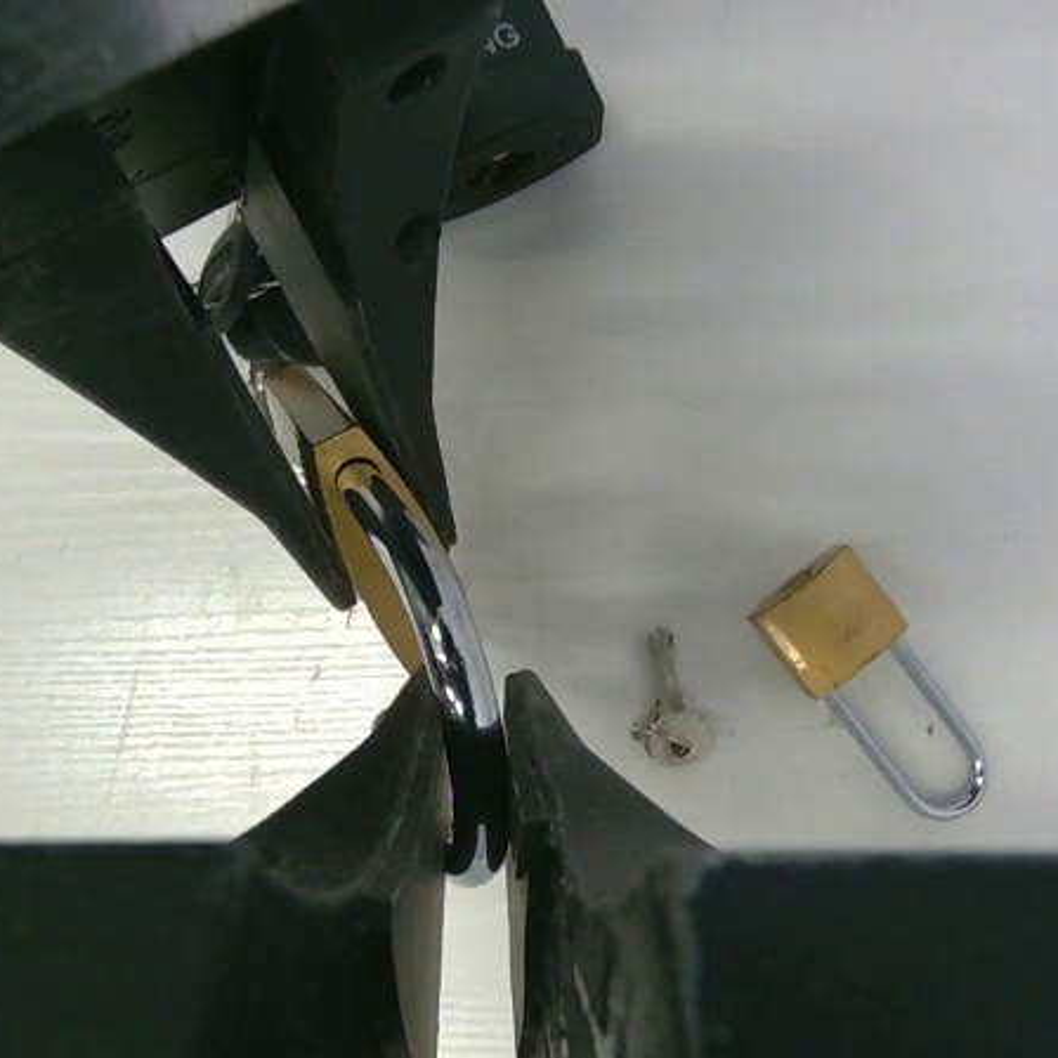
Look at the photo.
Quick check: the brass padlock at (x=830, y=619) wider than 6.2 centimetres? No
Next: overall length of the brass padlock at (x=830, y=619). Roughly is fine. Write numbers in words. Seven centimetres
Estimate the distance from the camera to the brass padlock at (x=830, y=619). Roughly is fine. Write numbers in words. Twenty-two centimetres
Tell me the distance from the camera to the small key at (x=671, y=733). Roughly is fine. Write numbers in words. Twenty-three centimetres
